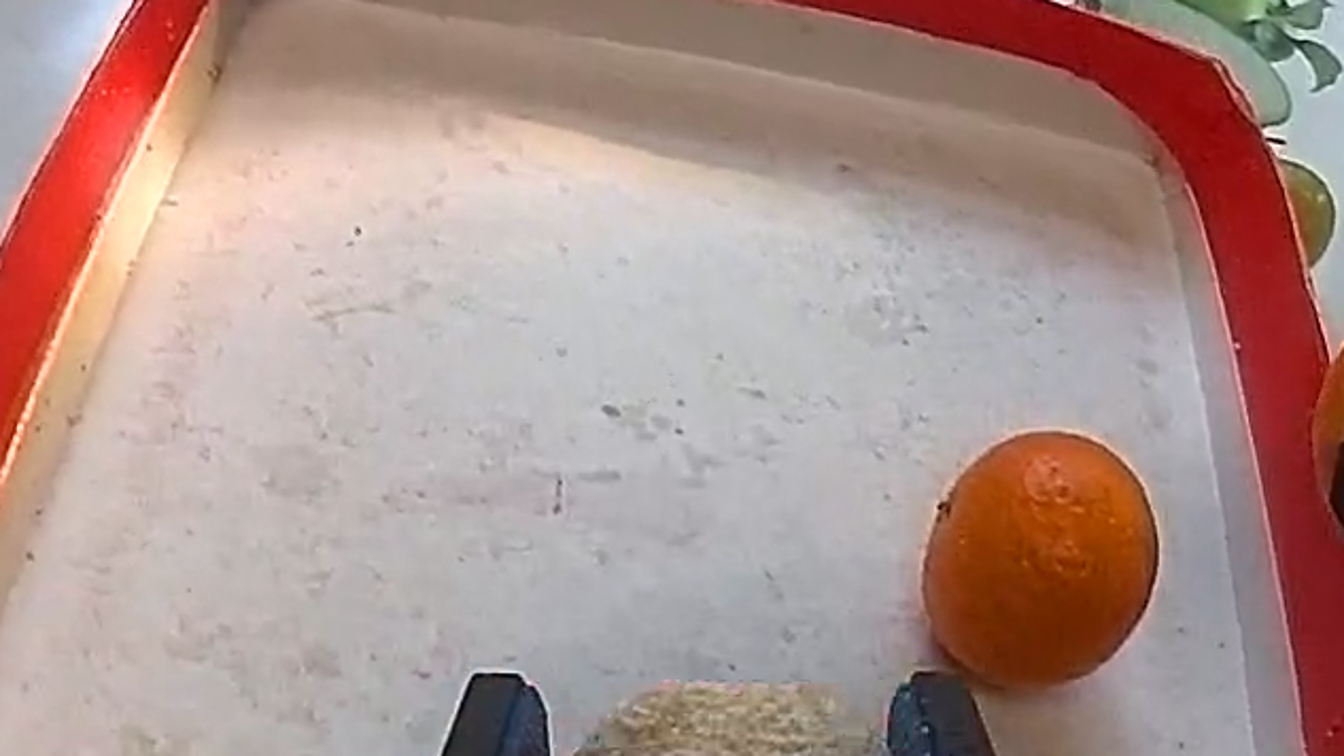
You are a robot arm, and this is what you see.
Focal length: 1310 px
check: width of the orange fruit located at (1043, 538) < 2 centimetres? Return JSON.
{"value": false}

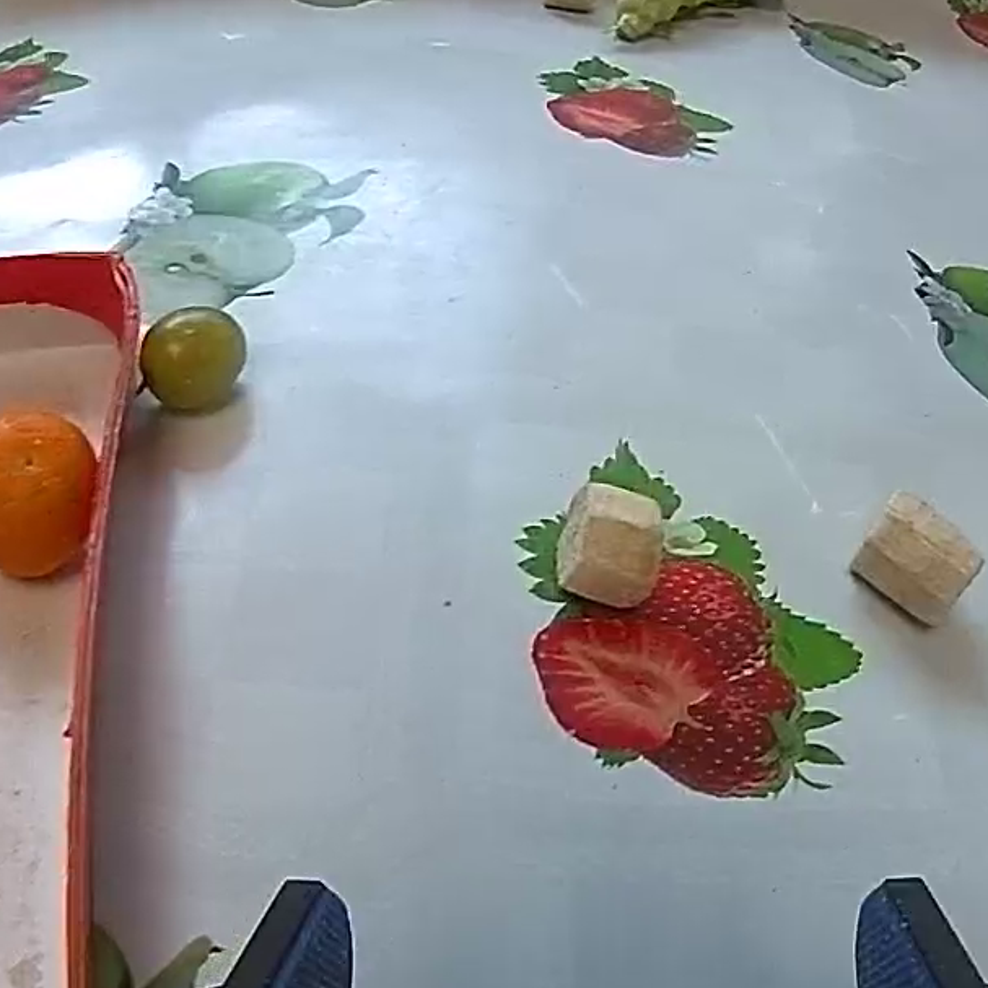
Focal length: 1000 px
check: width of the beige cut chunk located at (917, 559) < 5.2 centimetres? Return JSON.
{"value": true}

